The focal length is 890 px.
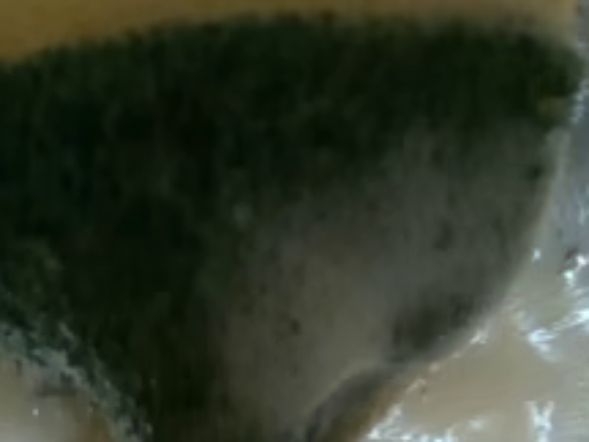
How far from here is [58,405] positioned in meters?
0.097

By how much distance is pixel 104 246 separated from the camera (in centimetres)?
6.3

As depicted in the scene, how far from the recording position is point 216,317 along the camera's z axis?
0.215 feet

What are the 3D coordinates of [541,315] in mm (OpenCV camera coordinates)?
(24, 9, 91)

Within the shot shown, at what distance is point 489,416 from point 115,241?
5.1cm

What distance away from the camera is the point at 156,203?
0.201ft

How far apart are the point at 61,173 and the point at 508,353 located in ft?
0.174

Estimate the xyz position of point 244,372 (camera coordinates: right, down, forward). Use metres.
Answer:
(-0.004, 0.011, 0.068)

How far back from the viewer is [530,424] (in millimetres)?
98

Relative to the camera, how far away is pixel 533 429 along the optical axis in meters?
0.098

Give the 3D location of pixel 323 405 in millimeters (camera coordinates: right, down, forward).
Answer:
(2, 14, 73)

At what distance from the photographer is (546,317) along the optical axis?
9.2 cm

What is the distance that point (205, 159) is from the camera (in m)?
0.060

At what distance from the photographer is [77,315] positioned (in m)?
0.065
